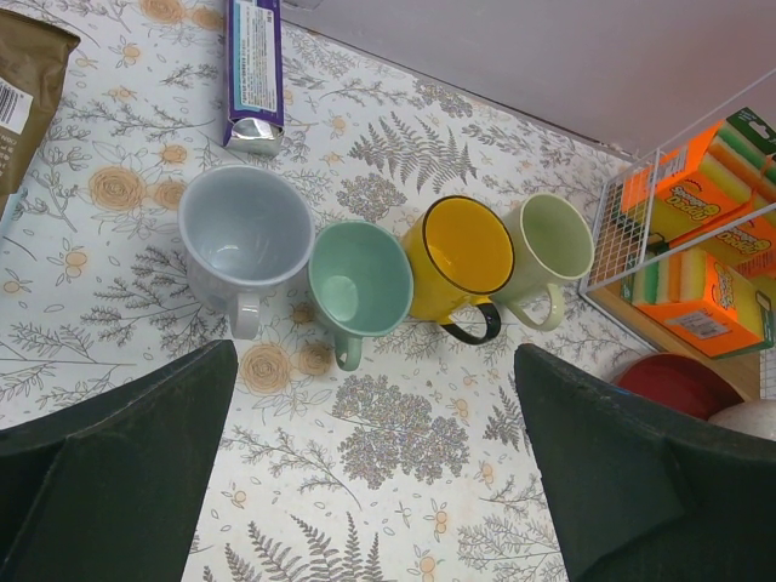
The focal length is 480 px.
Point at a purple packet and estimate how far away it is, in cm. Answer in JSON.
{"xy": [255, 67], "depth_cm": 41.2}
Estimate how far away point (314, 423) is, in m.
0.37
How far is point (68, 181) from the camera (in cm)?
35.6
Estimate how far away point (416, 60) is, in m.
0.56
